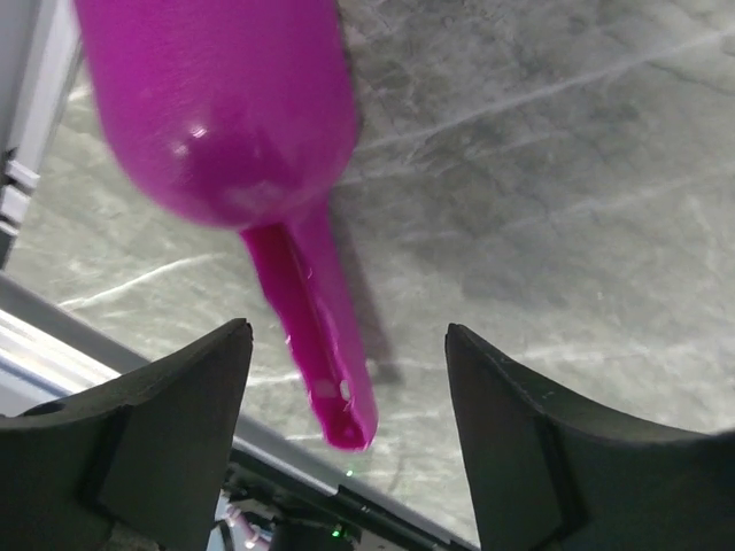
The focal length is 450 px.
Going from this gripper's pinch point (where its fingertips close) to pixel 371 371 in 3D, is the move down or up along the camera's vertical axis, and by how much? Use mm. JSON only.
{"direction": "down", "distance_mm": 25}

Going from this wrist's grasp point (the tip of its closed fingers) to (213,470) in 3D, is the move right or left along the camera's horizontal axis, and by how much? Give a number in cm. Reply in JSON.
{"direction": "left", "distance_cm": 3.3}

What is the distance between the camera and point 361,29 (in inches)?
4.27

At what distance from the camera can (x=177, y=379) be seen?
0.304 ft

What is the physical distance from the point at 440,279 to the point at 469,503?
199 millimetres

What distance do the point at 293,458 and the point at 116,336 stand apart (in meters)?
0.136

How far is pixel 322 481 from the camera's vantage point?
31.2cm

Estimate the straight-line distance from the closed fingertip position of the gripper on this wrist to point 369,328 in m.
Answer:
0.038

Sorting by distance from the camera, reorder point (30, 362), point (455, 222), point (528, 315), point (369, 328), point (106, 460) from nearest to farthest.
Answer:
point (106, 460), point (455, 222), point (528, 315), point (369, 328), point (30, 362)

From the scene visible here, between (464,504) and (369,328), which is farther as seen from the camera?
(464,504)

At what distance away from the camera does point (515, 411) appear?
0.082 meters

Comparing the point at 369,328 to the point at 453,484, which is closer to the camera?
the point at 369,328

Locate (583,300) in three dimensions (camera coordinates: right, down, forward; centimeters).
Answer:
(7.5, 0.7, 15.3)

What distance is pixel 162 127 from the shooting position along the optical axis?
86 mm

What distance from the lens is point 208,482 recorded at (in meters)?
0.110

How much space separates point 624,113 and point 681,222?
0.040 metres

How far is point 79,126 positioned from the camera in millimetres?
145

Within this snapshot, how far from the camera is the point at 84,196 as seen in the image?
0.167 m

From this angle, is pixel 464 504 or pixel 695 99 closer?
pixel 695 99

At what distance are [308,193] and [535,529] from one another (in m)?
0.085

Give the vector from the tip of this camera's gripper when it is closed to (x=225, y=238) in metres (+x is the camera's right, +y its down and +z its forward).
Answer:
(-0.046, -0.033, 0.017)

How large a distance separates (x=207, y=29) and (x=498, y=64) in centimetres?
6.7

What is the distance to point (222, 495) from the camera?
0.341m

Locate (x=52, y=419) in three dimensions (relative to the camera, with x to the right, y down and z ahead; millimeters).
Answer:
(-47, 21, 66)

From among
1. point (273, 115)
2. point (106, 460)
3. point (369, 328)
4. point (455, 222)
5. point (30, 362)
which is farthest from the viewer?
point (30, 362)

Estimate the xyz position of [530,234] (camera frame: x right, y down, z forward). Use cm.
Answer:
(5.1, -1.4, 13.9)

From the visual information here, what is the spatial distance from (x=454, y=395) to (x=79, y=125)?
0.484 feet
